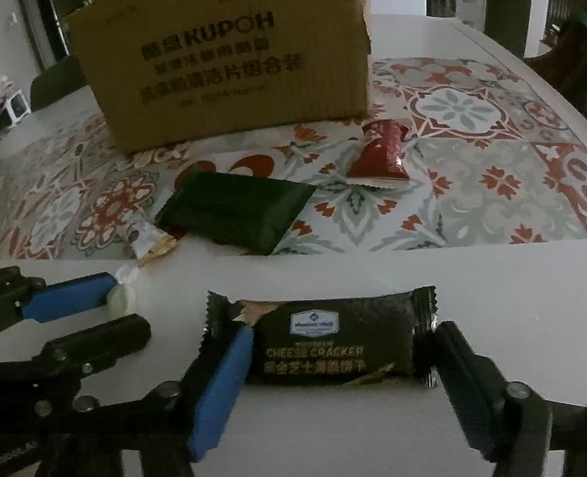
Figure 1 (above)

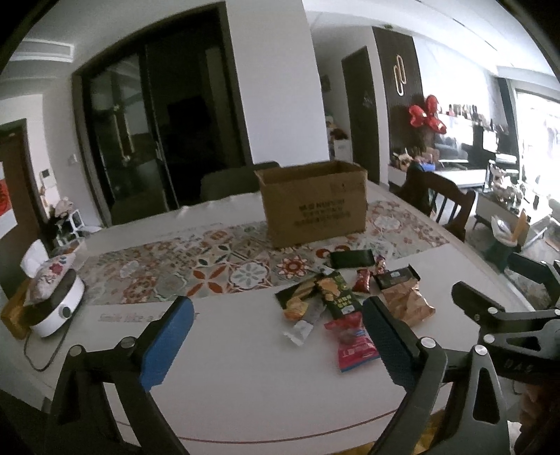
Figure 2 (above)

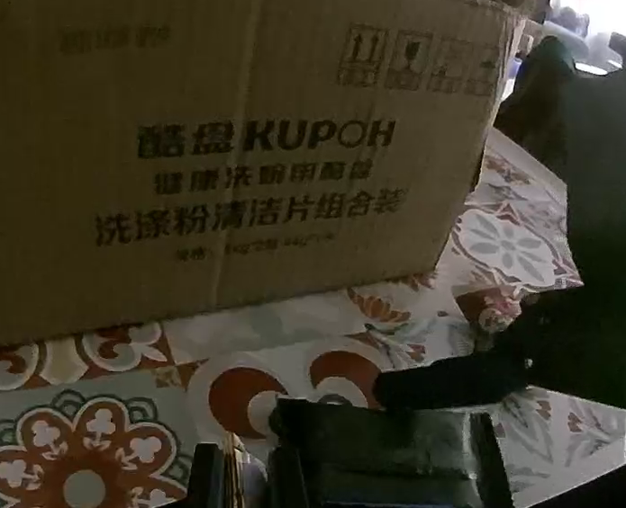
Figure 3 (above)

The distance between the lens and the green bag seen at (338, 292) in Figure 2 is 31.5 centimeters.
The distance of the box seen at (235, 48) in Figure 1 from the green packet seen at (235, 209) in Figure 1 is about 11.6 centimeters.
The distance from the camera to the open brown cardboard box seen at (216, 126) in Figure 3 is 18.5 centimeters.
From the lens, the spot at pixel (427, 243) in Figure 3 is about 27.9 centimeters away.
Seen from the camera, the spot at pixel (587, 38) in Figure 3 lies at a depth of 281.8 centimeters.
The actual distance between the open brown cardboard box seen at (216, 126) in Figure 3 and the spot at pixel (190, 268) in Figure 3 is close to 6.4 centimeters.
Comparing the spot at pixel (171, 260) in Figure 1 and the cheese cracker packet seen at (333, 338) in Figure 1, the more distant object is the spot at pixel (171, 260) in Figure 1.
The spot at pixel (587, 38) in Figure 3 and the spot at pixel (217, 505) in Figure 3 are 346.4 centimeters apart.
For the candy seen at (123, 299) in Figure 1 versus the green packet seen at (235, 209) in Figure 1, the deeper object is the green packet.
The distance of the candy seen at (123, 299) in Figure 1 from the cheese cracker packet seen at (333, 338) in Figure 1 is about 11.0 centimeters.
